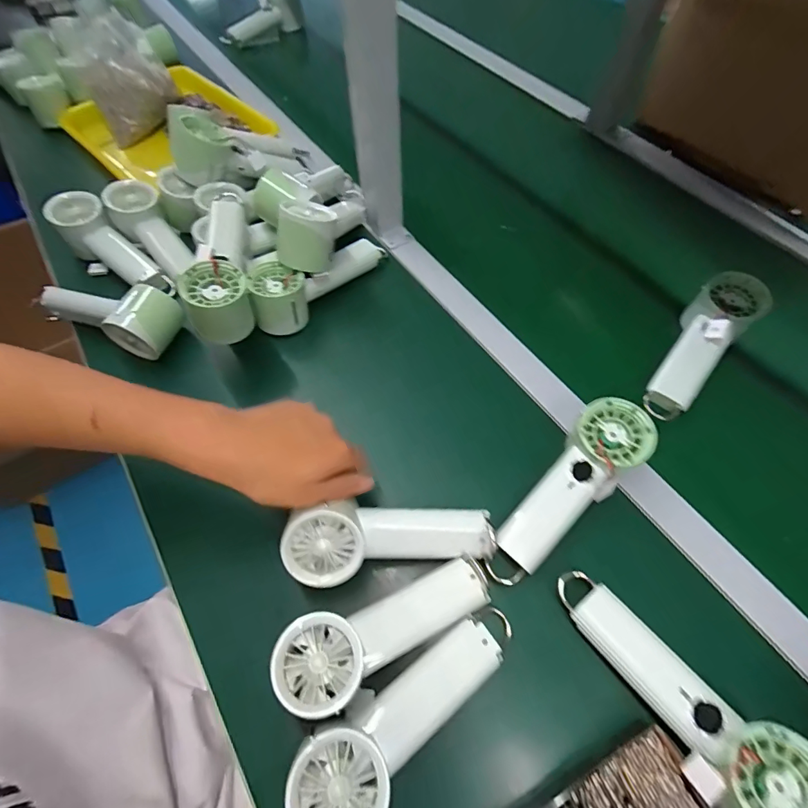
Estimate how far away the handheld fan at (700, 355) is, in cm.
47.7
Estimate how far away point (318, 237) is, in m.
0.504
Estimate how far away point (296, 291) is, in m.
0.502
